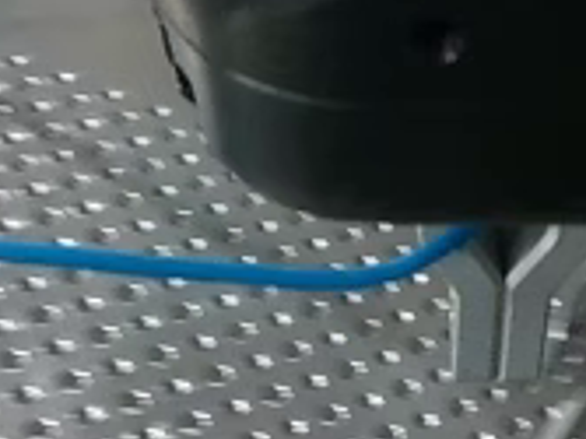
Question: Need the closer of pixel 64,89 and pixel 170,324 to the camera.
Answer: pixel 170,324

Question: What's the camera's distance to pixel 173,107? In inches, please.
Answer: around 17.4 inches

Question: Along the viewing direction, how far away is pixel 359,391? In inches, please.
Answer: around 13.8 inches

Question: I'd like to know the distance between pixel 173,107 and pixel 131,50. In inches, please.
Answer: around 1.5 inches

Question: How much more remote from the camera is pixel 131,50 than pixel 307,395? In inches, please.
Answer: around 4.6 inches

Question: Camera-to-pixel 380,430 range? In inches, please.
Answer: around 13.5 inches

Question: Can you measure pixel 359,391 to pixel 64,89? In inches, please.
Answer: around 7.0 inches

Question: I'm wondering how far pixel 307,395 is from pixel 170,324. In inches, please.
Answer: around 2.1 inches

